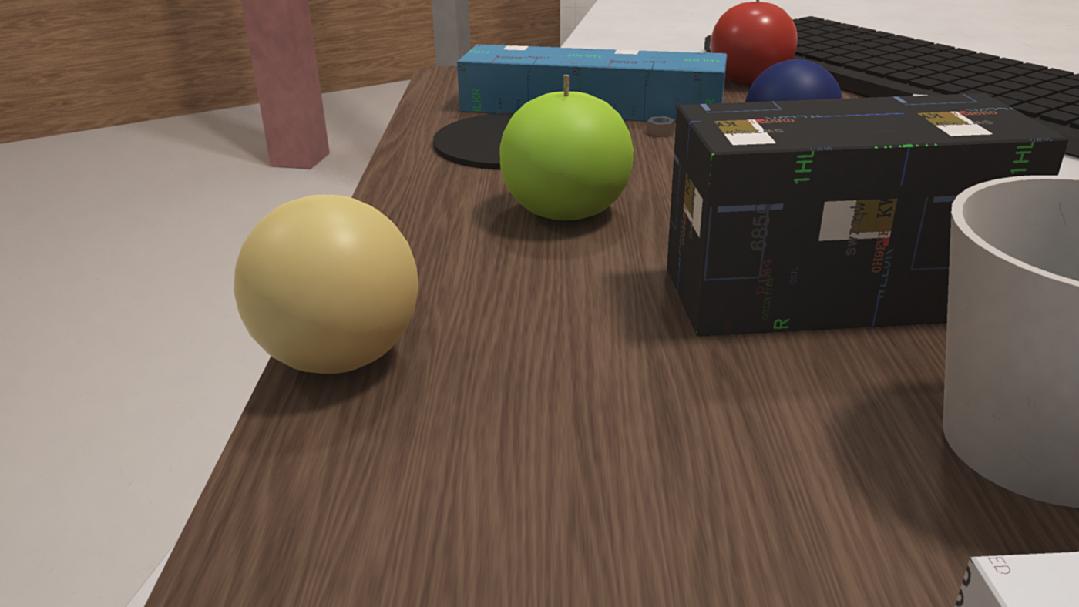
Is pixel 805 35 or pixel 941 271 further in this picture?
pixel 805 35

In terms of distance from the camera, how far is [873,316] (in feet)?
1.160

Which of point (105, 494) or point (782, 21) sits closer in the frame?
point (782, 21)

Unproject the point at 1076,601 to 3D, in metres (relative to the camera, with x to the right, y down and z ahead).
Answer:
(0.121, 0.068, 0.197)

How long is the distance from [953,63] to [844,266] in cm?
39.7

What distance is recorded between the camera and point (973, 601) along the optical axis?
209mm

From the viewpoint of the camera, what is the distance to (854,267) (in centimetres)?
34.2

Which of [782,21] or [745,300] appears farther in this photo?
[782,21]

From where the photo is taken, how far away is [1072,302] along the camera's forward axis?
0.742 ft

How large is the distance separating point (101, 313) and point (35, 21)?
122.4 cm

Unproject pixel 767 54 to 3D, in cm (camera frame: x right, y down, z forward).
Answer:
(16.5, -18.1, 63.3)

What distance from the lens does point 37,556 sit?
1.077 m

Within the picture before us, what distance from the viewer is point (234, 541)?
0.257 meters

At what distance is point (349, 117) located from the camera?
2601 mm

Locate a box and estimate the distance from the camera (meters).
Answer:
(593, 74), 0.585 meters

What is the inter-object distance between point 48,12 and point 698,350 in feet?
8.485

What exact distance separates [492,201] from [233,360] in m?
1.103

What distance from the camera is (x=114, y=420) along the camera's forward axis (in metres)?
1.317
